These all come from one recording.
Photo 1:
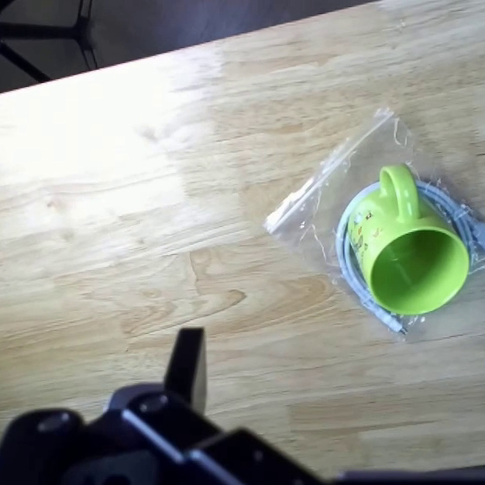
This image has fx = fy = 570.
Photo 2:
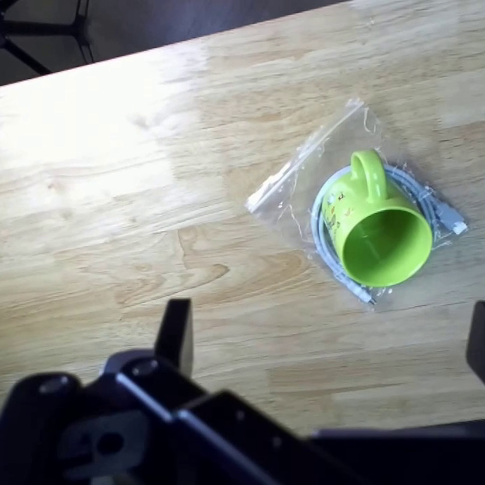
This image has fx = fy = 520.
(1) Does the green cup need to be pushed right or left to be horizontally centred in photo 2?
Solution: left
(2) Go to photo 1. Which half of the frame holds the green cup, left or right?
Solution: right
